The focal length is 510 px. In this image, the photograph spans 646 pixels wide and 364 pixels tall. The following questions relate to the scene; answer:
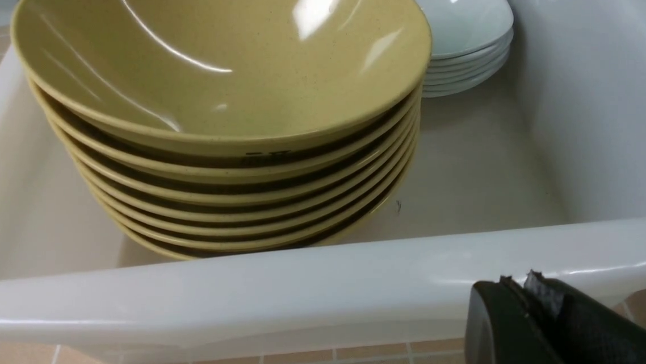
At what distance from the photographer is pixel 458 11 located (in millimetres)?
458

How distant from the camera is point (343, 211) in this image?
0.902ft

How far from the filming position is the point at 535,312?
9.9 centimetres

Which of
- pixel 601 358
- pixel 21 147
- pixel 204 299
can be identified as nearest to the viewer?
pixel 601 358

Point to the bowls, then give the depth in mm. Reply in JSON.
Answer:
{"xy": [228, 91], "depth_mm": 361}

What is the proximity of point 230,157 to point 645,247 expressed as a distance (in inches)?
7.02

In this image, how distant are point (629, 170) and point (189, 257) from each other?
0.857ft

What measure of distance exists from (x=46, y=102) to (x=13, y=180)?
0.077m

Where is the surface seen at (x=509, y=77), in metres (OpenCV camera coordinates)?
(0.169, -0.095, 0.467)

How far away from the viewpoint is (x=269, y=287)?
8.28 inches

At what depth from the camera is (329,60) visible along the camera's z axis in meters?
0.350

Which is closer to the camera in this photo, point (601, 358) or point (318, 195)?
point (601, 358)

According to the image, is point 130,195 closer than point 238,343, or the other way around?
point 130,195

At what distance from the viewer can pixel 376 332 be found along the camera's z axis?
0.312 metres

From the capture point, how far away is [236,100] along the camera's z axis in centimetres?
35.8

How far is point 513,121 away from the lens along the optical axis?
455 millimetres

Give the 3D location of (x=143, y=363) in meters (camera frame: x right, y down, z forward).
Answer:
(-0.119, 0.120, 0.340)

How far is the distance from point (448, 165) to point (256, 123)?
0.173 m
